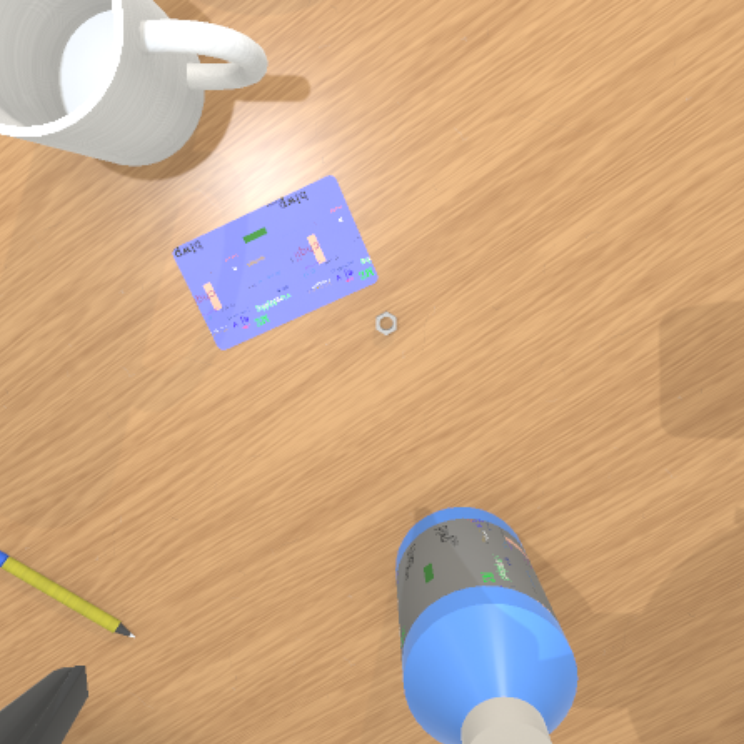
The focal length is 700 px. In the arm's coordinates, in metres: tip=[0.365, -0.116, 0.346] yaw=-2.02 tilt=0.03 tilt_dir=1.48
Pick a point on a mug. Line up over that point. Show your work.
Mug: pixel (67, 60)
Where the gripper would land: (386, 360)
Error right in the picture: about -0.145 m
Error up in the picture: about 0.137 m
Picture right, in the arm's axes = (cos(yaw), sin(yaw)) = (cos(-2.02), sin(-2.02)) = (-0.434, -0.901)
Picture up, in the arm's axes = (-sin(yaw), cos(yaw)) = (0.901, -0.434)
Move = error right * picture right + error up * picture up = -0.145 * (-0.434, -0.901) + 0.137 * (0.901, -0.434) = (0.186, 0.071) m
Target = tip + move = (0.365, -0.116) + (0.186, 0.071) = (0.551, -0.045) m
Length of the move = sqrt(0.186^2 + 0.071^2) = 0.199 m
Already lined up (within 0.02 m)? 0.199 >= 0.02, so no
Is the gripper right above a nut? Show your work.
Nut: pixel (392, 327)
Where the gripper would land: (386, 360)
Error right in the picture: about 0.003 m
Error up in the picture: about 0.017 m
Picture right, in the arm's axes = (cos(yaw), sin(yaw)) = (cos(-2.02), sin(-2.02)) = (-0.434, -0.901)
Picture up, in the arm's axes = (-sin(yaw), cos(yaw)) = (0.901, -0.434)
Move = error right * picture right + error up * picture up = 0.003 * (-0.434, -0.901) + 0.017 * (0.901, -0.434) = (0.014, -0.010) m
Target = tip + move = (0.365, -0.116) + (0.014, -0.010) = (0.379, -0.126) m
Length of the move = sqrt(0.014^2 + (-0.010)^2) = 0.017 m
Lined up (within 0.02 m)? 0.017 < 0.02, so yes
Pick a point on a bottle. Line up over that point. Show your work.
Bottle: pixel (482, 649)
Where the gripper would land: (386, 360)
Error right in the picture: about 0.035 m
Error up in the picture: about -0.088 m
Picture right, in the arm's axes = (cos(yaw), sin(yaw)) = (cos(-2.02), sin(-2.02)) = (-0.434, -0.901)
Picture up, in the arm's axes = (-sin(yaw), cos(yaw)) = (0.901, -0.434)
Move = error right * picture right + error up * picture up = 0.035 * (-0.434, -0.901) + (-0.088) * (0.901, -0.434) = (-0.094, 0.007) m
Target = tip + move = (0.365, -0.116) + (-0.094, 0.007) = (0.271, -0.109) m
Length of the move = sqrt((-0.094)^2 + 0.007^2) = 0.094 m
Already lined up (within 0.02 m)? 0.094 >= 0.02, so no
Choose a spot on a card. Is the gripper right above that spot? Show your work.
Card: pixel (276, 264)
Where the gripper would land: (386, 360)
Error right in the picture: about -0.054 m
Error up in the picture: about 0.047 m
Picture right, in the arm's axes = (cos(yaw), sin(yaw)) = (cos(-2.02), sin(-2.02)) = (-0.434, -0.901)
Picture up, in the arm's axes = (-sin(yaw), cos(yaw)) = (0.901, -0.434)
Move = error right * picture right + error up * picture up = -0.054 * (-0.434, -0.901) + 0.047 * (0.901, -0.434) = (0.066, 0.028) m
Target = tip + move = (0.365, -0.116) + (0.066, 0.028) = (0.431, -0.088) m
Length of the move = sqrt(0.066^2 + 0.028^2) = 0.072 m
Lined up (within 0.02 m)? 0.072 >= 0.02, so no
